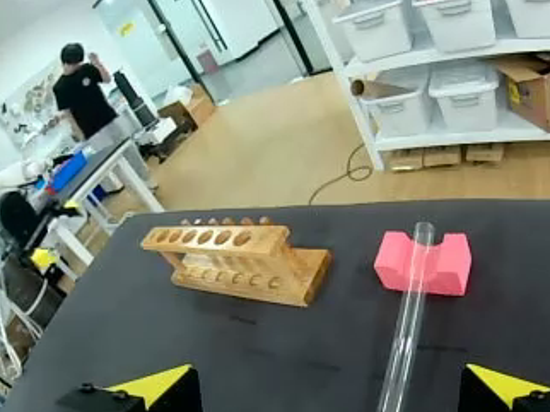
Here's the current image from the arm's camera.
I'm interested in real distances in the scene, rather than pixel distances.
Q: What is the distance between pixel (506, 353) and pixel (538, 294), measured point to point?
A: approximately 6cm
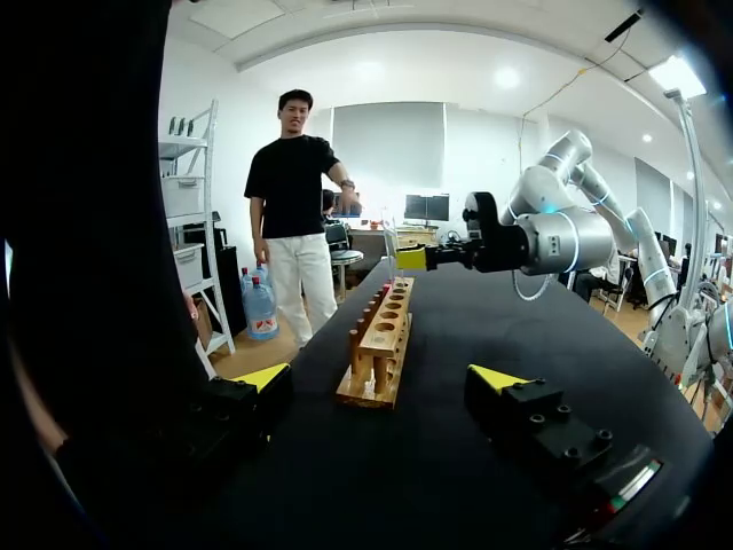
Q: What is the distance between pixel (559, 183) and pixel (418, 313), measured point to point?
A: approximately 39cm
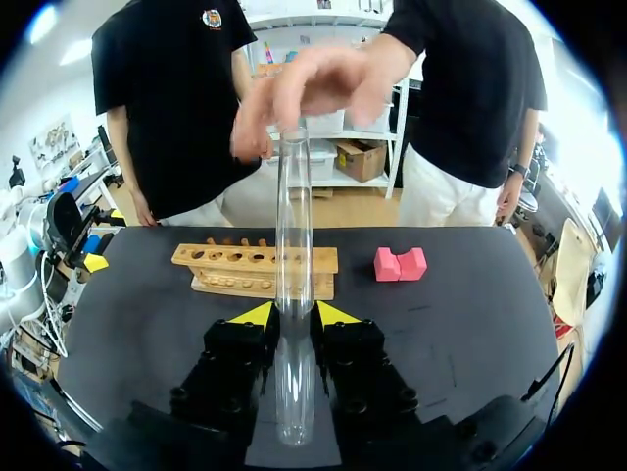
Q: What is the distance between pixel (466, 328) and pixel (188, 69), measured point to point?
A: approximately 71cm
